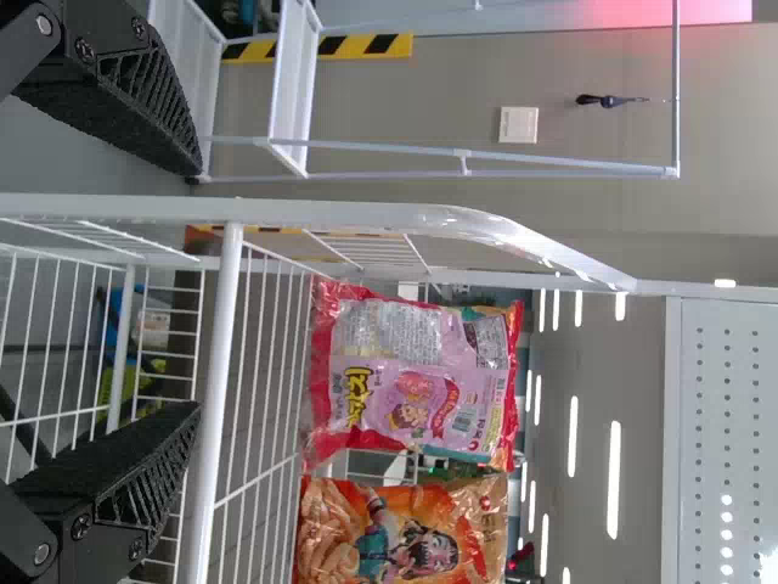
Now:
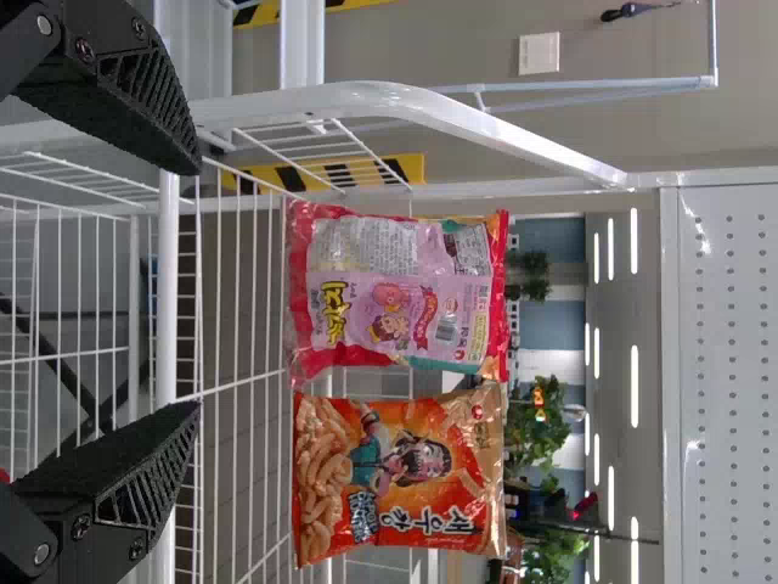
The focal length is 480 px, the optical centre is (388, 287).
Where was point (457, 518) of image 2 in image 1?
out of view
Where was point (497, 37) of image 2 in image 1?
[481, 104]
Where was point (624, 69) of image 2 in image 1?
[595, 150]
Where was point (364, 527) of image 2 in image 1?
out of view
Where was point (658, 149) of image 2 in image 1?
[620, 227]
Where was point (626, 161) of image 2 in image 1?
[591, 235]
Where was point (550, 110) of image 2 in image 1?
[524, 178]
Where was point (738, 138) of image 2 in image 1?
[692, 227]
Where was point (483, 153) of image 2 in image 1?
hidden
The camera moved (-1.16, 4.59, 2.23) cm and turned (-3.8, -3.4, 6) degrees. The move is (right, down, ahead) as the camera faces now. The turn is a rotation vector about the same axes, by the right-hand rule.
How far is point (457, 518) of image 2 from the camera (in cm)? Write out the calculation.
In image 1: out of view, so can't triangulate
Depth ≈ 45.8 cm
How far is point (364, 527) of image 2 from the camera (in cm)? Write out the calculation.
In image 1: out of view, so can't triangulate
Depth ≈ 46.4 cm
